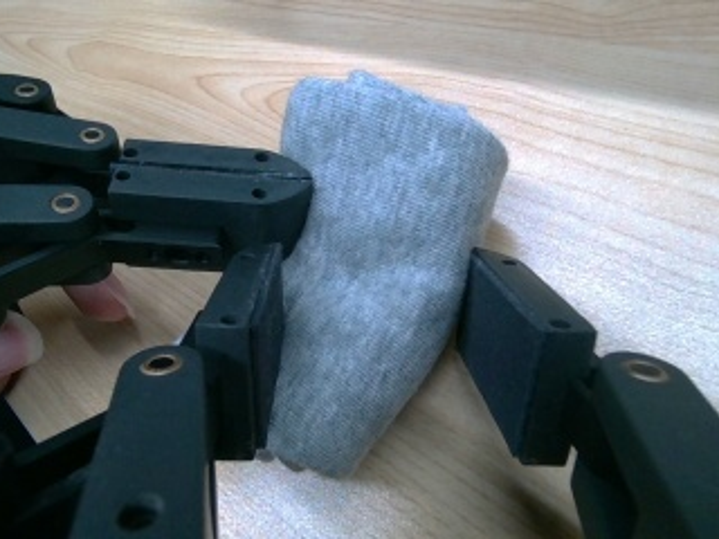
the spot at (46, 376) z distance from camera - 15 centimetres
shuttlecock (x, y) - not in this picture
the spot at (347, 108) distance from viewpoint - 9 centimetres
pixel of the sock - (385, 257)
